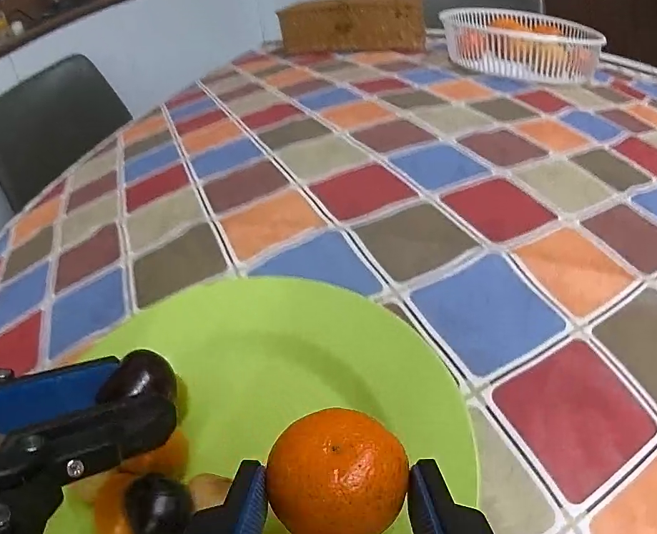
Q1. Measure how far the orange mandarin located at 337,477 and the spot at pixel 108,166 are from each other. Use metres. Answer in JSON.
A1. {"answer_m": 0.526}

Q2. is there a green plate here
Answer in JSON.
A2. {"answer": true}

